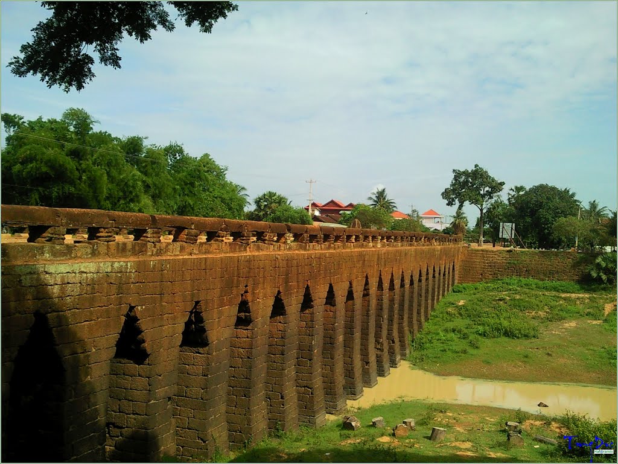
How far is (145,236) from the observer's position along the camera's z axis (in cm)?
730

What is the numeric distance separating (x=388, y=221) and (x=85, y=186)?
135ft

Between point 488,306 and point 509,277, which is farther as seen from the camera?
point 509,277

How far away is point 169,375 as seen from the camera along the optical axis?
774 cm

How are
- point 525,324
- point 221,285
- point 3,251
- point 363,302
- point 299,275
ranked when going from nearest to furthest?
point 3,251 < point 221,285 < point 299,275 < point 363,302 < point 525,324

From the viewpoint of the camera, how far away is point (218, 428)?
349 inches

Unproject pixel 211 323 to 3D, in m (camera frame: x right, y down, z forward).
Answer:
(-1.35, 1.27, 8.65)

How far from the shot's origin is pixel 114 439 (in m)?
7.55

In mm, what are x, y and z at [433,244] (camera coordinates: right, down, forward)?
(5270, 513, 26516)

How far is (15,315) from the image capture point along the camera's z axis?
5426 millimetres

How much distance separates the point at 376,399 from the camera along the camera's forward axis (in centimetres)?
1505

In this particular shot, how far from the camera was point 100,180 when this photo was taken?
2634 cm

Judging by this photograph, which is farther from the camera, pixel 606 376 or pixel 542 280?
pixel 542 280

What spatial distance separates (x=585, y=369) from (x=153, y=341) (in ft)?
46.9

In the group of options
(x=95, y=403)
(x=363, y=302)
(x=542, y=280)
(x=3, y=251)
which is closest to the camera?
(x=3, y=251)

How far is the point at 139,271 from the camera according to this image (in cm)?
700

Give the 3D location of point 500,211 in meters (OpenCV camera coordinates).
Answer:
(18.23, -1.95, 59.38)

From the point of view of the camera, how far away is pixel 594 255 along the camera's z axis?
108 ft

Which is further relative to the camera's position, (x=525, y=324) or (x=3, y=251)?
(x=525, y=324)

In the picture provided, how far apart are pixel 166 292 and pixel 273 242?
3.45 meters

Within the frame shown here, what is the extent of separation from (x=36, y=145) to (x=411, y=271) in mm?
15173

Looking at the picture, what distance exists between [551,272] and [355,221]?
59.2ft

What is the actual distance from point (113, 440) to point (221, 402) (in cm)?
179
